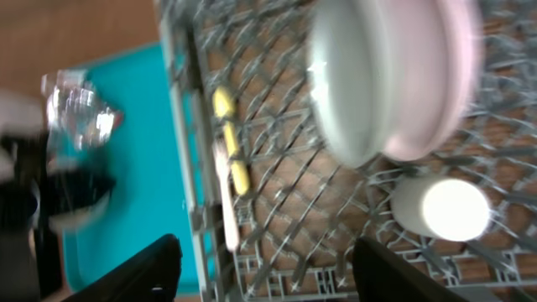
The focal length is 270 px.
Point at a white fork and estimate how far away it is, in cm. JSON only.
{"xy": [219, 147], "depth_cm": 40.5}
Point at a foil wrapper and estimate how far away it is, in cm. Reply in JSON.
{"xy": [82, 117], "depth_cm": 46.3}
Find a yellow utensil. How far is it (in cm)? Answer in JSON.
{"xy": [222, 101], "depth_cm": 39.8}
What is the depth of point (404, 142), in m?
0.275
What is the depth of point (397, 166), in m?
0.356
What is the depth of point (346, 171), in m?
0.377
